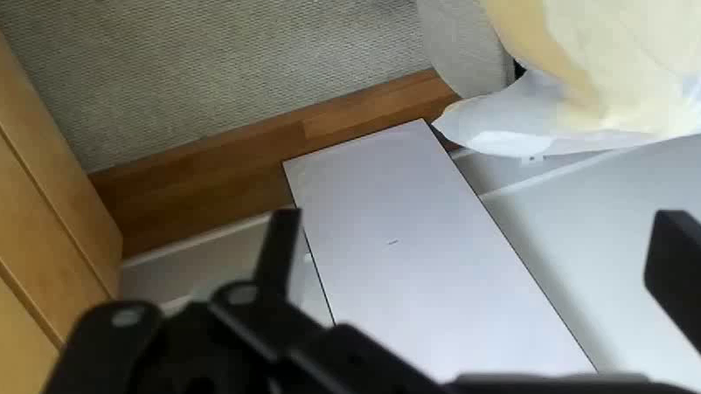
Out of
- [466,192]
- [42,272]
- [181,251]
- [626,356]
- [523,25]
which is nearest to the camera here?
[523,25]

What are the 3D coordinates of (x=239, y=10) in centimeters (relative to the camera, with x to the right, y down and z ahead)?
(-21.4, -36.0, 122.1)

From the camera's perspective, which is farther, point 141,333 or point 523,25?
point 523,25

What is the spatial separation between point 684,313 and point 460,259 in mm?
1000

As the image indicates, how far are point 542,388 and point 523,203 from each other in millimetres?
1267

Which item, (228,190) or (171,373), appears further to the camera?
(228,190)

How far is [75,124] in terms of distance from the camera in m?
1.262

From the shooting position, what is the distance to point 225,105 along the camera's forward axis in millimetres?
1322

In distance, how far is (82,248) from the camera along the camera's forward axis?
3.687ft

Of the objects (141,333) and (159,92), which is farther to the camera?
(159,92)

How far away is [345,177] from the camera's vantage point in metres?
1.347

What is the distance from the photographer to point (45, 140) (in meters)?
1.130

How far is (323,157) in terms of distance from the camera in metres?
1.417

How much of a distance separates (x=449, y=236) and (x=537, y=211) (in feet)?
0.761

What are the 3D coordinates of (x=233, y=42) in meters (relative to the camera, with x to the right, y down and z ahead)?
(-0.231, -0.306, 1.253)

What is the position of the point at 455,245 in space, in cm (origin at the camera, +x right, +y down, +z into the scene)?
(18.9, 8.6, 115.9)

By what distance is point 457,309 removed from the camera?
105.7 centimetres

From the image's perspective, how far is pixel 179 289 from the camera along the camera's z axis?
4.465ft

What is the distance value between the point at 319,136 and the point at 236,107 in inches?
7.79

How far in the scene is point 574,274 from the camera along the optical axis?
3.795 ft

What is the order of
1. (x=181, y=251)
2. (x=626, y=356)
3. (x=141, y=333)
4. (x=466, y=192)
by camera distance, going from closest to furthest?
(x=141, y=333) → (x=626, y=356) → (x=466, y=192) → (x=181, y=251)

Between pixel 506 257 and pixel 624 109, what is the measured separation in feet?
1.470

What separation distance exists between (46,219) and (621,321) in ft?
3.083
